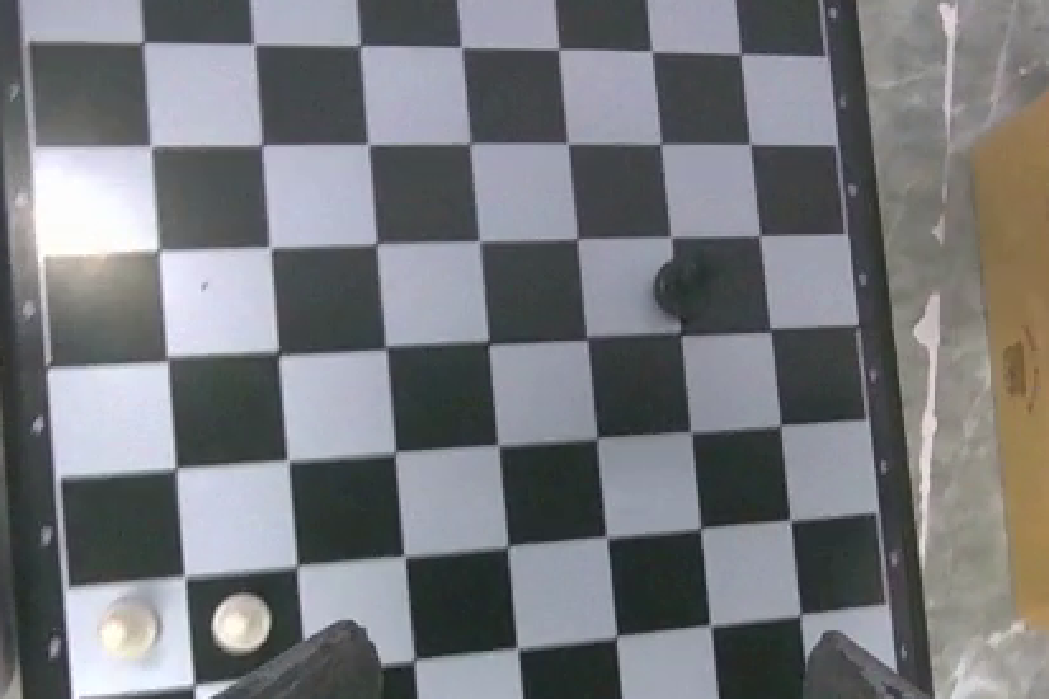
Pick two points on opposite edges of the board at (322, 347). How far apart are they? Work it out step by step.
True size ≈ 27.8 cm
Edges: (6, 370), (887, 308)
Size in the image = √((887 − 6)² + (370 − 308)²) = 883 px
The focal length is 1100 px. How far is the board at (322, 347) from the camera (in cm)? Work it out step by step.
Depth = focal length × true size ÷ size in the image = 1100 × 27.8 ÷ 883 = 34.6 cm
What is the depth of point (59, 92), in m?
0.319
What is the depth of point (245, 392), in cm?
32.6
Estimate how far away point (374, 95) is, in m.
0.341
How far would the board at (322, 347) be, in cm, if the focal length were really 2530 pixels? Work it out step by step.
Depth = focal length × true size ÷ size in the image = 2530 × 27.8 ÷ 883 = 79.7 cm
